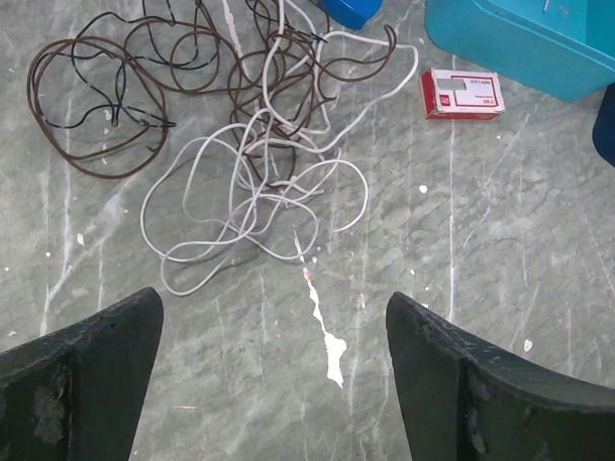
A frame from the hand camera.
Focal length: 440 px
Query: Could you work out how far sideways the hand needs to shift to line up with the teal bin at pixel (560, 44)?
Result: right 22.1cm
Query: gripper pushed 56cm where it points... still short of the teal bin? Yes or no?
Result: no
